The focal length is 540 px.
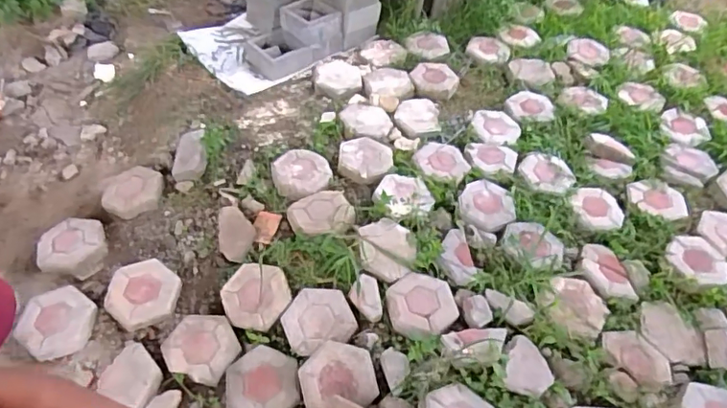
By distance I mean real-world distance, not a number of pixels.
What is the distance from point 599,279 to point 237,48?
1699mm

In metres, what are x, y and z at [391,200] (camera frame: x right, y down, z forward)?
(0.092, -0.012, 1.789)

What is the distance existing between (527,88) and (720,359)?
4.181 feet

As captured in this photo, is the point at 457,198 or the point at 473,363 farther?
the point at 457,198

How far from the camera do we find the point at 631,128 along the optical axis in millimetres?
2265

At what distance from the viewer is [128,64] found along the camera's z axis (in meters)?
2.218

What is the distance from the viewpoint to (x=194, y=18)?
8.121 feet

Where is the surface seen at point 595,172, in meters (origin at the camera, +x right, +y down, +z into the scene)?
(0.882, -0.121, 2.094)

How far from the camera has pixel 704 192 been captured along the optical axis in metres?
2.063

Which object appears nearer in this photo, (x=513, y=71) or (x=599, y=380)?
(x=599, y=380)

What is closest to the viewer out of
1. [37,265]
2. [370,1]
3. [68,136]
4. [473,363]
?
[473,363]

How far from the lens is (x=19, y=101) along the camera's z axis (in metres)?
2.119

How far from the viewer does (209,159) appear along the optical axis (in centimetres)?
191.8

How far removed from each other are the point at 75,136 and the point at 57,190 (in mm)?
253

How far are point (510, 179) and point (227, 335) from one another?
1.147 m

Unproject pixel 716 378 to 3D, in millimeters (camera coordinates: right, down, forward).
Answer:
(1003, 496, 1590)

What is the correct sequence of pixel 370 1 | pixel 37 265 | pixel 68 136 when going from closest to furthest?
1. pixel 37 265
2. pixel 68 136
3. pixel 370 1

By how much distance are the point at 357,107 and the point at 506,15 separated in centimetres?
102.2

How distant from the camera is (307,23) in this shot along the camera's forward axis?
7.498ft

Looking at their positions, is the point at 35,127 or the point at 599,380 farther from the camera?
the point at 35,127

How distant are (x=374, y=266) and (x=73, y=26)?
5.595 ft

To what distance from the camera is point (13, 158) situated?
6.471ft

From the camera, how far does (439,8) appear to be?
265.3 centimetres
